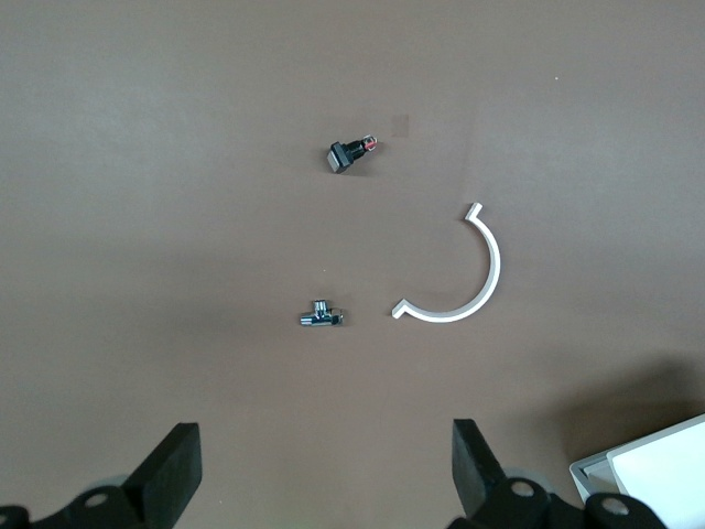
The camera's distance to the spot at pixel x=365, y=385 comes out to 0.635 metres.
The camera's distance to the spot at pixel x=127, y=334 comes out to 0.633 metres.
The camera's distance to the spot at pixel x=36, y=402 comes out to 0.655 metres.
The camera's distance to the spot at pixel x=538, y=117 comes out to 0.568 metres.
The camera's distance to the spot at pixel x=49, y=312 comes out to 0.630 metres.
